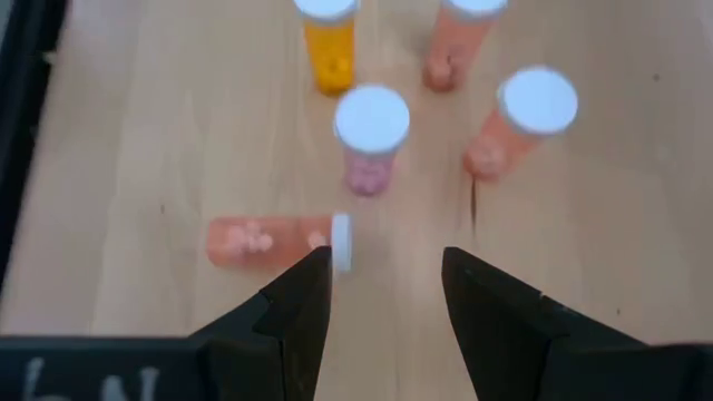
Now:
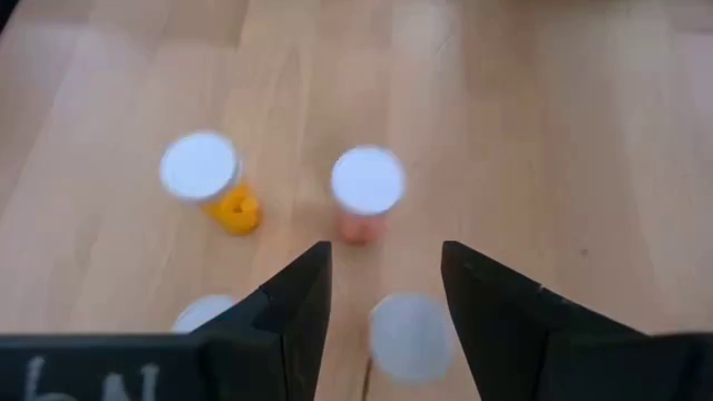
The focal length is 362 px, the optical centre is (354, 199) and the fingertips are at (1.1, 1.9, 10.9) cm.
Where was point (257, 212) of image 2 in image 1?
[352, 73]
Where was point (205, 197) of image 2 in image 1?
[314, 15]
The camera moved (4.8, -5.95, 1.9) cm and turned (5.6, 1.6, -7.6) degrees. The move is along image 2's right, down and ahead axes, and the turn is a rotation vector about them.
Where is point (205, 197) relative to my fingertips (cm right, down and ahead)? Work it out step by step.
In image 1: (314, 15)
Lens distortion: small
Without the rotation = (314, 15) rotated by (-5.6, -1.6, 7.6) degrees = (327, 53)
Shift in y = 53 - 197 = -144 px
Pixels from centre = 53 - 199 = -146 px
Depth = (focal length * move down - pixels from centre * move ahead) / shift = (362 * (-5.95) - (-146) * 1.9) / (-144) = (-2153.9 - (-277.4)) / (-144) = -1876.5 / (-144) = 13.0 cm
Right of the camera = (x - centre x) * depth / focal length = (205 - 354) * 13.0 / 362 = -5.4 cm
Down from the camera = (y - centre y) * depth / focal length = (197 - 199) * 13.0 / 362 = -0.1 cm
From the fingertips = (right, down, depth) - fingertips = (-5.4, -0.1, 13.0) - (1.1, 1.9, 10.9) = (-6.5, -2.0, 2.1) cm
If I closed now, would that point be between the fingertips? no
